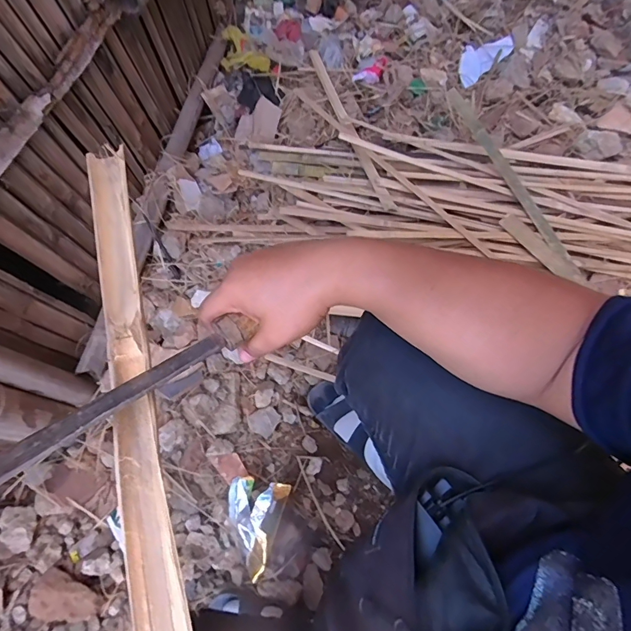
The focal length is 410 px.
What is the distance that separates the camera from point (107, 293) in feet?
1.201

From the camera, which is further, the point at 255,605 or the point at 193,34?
the point at 193,34

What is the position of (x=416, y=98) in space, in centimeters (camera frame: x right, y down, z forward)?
(24.5, -52.4, 98.7)

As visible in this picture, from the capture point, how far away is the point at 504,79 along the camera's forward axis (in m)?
0.987

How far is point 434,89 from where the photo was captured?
3.239 ft

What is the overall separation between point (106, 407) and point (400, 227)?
0.648m

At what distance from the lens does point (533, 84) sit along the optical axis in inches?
39.52

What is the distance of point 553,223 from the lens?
32.28 inches

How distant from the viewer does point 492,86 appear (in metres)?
0.991

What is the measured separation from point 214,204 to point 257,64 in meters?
0.424

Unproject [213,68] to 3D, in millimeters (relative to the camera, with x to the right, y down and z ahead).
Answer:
(-269, -649, 1074)

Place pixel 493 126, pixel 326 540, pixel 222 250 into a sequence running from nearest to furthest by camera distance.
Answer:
pixel 326 540, pixel 222 250, pixel 493 126

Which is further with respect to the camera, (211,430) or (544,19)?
(544,19)

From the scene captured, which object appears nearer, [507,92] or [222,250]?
[222,250]

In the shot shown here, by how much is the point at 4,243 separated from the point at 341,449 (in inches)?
25.14

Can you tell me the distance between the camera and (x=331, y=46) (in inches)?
41.44

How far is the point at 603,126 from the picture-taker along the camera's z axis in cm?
91.8

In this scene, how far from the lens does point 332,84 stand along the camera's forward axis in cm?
103.7

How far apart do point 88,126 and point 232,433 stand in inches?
23.79

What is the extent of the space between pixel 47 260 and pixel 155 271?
197mm

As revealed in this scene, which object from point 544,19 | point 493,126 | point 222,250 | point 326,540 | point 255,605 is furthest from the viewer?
point 544,19

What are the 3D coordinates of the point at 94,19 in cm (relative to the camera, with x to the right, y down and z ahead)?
(-37.2, -49.9, 68.8)

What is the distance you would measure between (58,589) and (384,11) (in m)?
1.447
